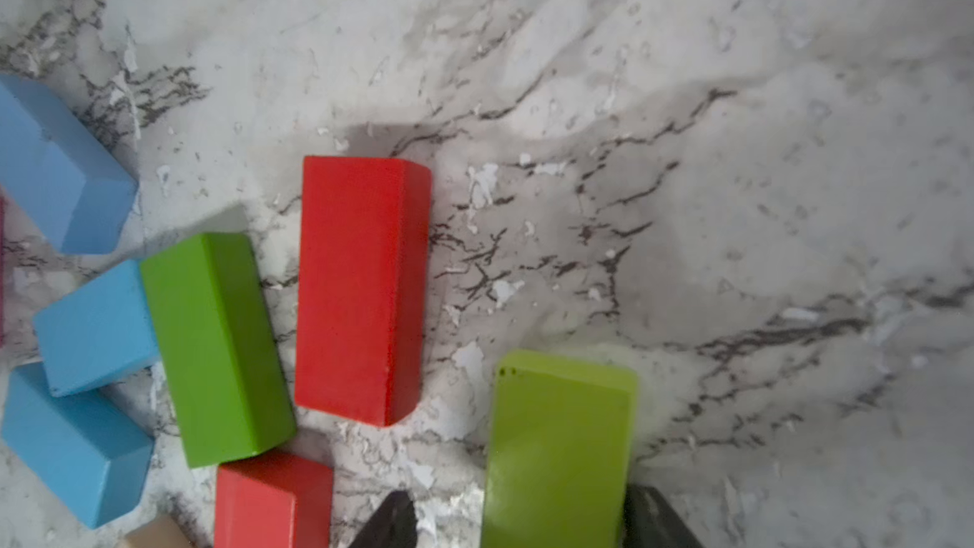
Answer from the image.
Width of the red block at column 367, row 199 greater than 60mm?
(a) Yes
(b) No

(b) No

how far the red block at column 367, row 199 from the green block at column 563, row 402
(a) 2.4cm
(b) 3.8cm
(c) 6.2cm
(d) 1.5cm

(c) 6.2cm

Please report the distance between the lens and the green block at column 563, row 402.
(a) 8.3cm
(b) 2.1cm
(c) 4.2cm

(a) 8.3cm

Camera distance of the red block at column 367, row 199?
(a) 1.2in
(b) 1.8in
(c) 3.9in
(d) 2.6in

(c) 3.9in

